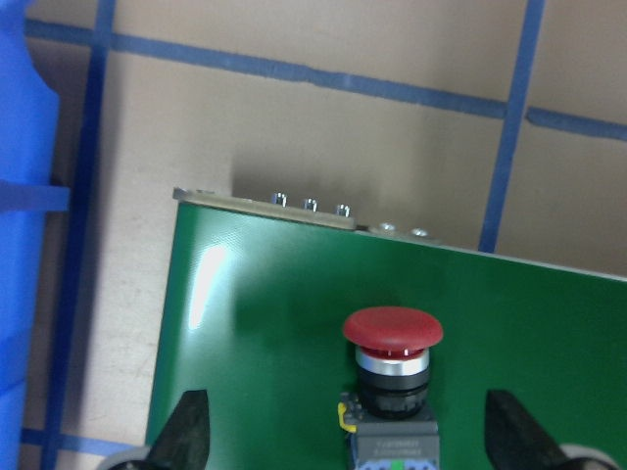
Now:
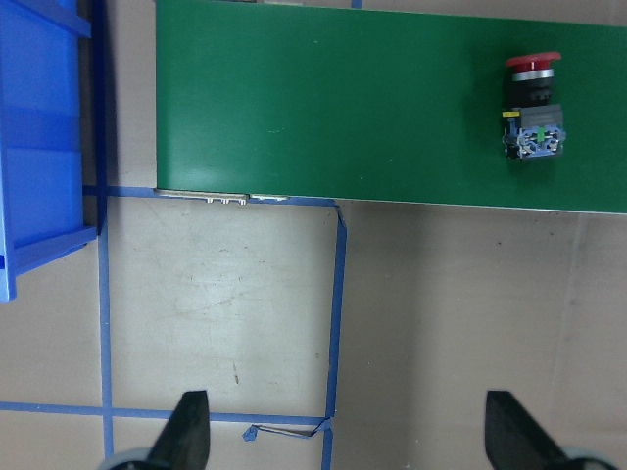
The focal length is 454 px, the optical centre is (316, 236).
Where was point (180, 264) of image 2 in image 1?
out of view
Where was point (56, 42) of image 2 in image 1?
[1, 232]
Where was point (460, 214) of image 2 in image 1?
out of view
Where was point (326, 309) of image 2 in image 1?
out of view
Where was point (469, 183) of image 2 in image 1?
out of view
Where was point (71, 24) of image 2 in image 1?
[32, 204]
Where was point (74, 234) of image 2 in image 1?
out of view
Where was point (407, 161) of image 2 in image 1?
out of view
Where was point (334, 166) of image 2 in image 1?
out of view
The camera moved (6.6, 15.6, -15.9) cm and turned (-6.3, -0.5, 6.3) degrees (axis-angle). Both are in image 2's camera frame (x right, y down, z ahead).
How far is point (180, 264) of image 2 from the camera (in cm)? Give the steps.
Match in image 1: out of view, so can't triangulate
Depth by eye: about 46.4 cm
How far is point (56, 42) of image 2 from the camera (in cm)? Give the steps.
Match in image 1: (1, 232)
Lens distortion: small
Without the rotation = (1, 232) rotated by (6.3, 0.5, -6.3) degrees = (5, 217)
Parallax in y = 217 - 42 = 175 px
Pixels from centre = 217 - 236 = -19 px
Depth = (focal length * move down - pixels from centre * move ahead) / parallax = (454 * 15.6 - (-19) * (-15.9)) / 175 = (7082.4 - 302.1) / 175 = 6780.3 / 175 = 38.7 cm
